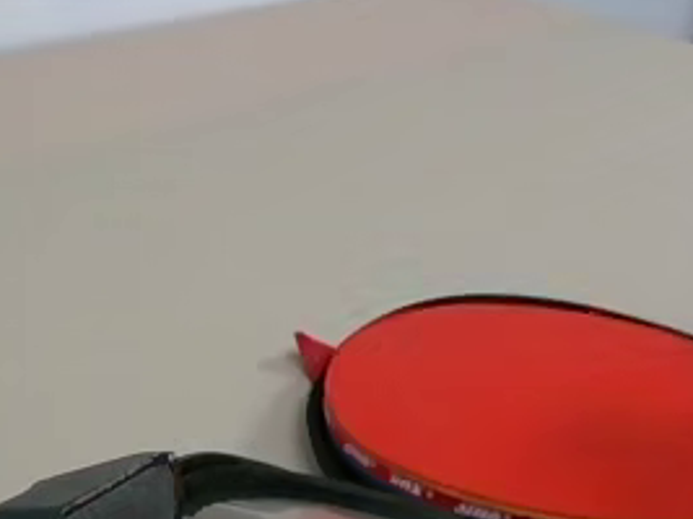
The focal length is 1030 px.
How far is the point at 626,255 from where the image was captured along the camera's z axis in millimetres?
479

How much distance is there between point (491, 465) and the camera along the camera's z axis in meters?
0.322

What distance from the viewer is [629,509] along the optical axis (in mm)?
303

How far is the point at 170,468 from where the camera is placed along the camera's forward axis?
106mm

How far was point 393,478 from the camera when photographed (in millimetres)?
317

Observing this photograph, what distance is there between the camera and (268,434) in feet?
1.153

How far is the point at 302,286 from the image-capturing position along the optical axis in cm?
44.4

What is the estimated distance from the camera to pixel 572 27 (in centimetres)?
85.3

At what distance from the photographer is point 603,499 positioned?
1.012 feet
